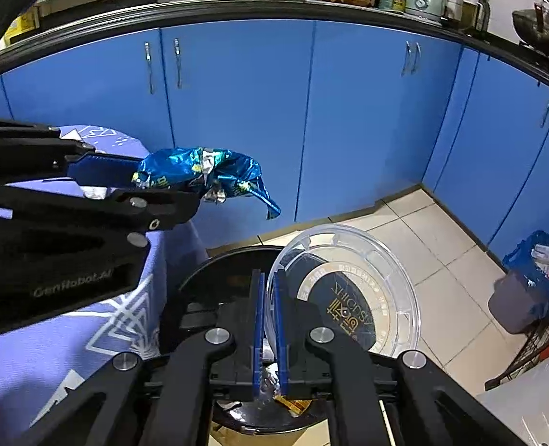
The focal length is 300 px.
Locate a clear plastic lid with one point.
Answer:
(345, 290)

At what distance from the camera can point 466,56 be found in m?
0.825

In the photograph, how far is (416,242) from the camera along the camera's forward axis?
108.0 centimetres

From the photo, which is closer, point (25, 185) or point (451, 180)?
point (25, 185)

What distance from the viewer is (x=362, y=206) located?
3.774 feet

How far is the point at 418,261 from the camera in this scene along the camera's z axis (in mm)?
1007

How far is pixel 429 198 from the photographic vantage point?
1.277 metres

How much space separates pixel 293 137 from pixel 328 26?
325mm

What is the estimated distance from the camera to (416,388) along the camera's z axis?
5.9 cm

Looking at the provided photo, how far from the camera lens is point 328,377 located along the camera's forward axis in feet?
0.226

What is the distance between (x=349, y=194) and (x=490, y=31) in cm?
123.5

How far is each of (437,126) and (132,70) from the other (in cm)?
113.5

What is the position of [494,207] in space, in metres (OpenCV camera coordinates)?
(0.874, -0.043, 0.937)

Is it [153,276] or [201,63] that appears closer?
[153,276]

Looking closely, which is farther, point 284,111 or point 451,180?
point 451,180

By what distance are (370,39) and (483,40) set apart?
3.326 feet

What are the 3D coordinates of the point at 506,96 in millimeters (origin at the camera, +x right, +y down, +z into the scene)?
(832, -429, 735)

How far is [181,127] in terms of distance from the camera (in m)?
0.638
